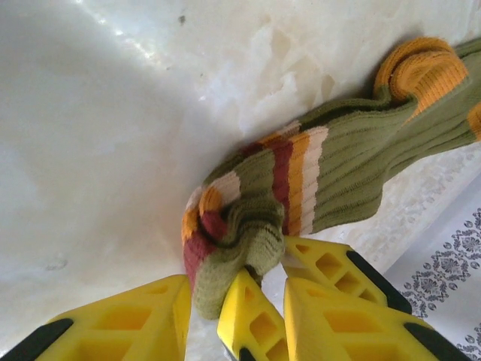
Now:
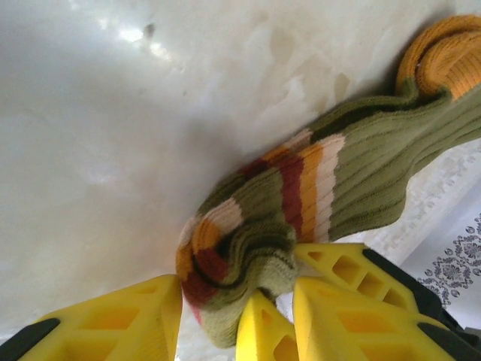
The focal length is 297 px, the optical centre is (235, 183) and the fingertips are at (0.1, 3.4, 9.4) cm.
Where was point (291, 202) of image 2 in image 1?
[281, 184]
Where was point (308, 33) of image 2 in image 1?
[302, 37]
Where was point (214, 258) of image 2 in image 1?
[216, 220]
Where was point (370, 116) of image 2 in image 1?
[349, 113]
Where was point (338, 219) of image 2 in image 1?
[321, 210]
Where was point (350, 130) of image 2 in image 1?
[333, 123]
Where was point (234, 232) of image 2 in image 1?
[232, 204]
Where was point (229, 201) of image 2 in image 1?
[231, 174]
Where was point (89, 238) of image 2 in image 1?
[111, 191]
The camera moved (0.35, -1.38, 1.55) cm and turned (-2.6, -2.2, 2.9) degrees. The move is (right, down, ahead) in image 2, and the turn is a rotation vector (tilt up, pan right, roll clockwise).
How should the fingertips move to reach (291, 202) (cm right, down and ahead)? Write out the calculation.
Match in image 1: (281, 184)
Lens distortion: small
Without the rotation = (281, 184) rotated by (2.6, 2.2, -2.9) degrees = (292, 168)
Parallax in y = 168 − 202 = -34 px
Pixels from centre = 168 − 183 = -15 px
Depth = (focal length × move down − pixels from centre × move ahead) ÷ parallax = (297 × (-1.38) − (-15) × 1.55) ÷ (-34) = (-409.86 − (-23.25)) ÷ (-34) = -386.61 ÷ (-34) = 11.4 cm
Right of the camera = (x − centre x) × depth ÷ focal length = (291 − 235) × 11.4 ÷ 297 = 2.1 cm
Down from the camera = (y − centre y) × depth ÷ focal length = (202 − 183) × 11.4 ÷ 297 = 0.7 cm
Offset = (right, down, depth) − fingertips = (2.1, 0.7, 11.4) − (0.1, 3.4, 9.4) = (2.0, -2.7, 2.0) cm
Between the fingers? no
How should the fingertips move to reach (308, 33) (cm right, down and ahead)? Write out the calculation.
Match in image 1: (302, 37)
Lens distortion: small
Without the rotation = (302, 37) rotated by (2.6, 2.2, -2.9) degrees = (308, 15)
Parallax in y = 15 − 33 = -18 px
Pixels from centre = 15 − 183 = -168 px
Depth = (focal length × move down − pixels from centre × move ahead) ÷ parallax = (297 × (-1.38) − (-168) × 1.55) ÷ (-18) = (-409.86 − (-260.4)) ÷ (-18) = -149.46 ÷ (-18) = 8.3 cm
Right of the camera = (x − centre x) × depth ÷ focal length = (308 − 235) × 8.3 ÷ 297 = 2.0 cm
Down from the camera = (y − centre y) × depth ÷ focal length = (33 − 183) × 8.3 ÷ 297 = -4.2 cm
Offset = (right, down, depth) − fingertips = (2.0, -4.2, 8.3) − (0.1, 3.4, 9.4) = (1.9, -7.6, -1.1) cm
Between the fingers? no
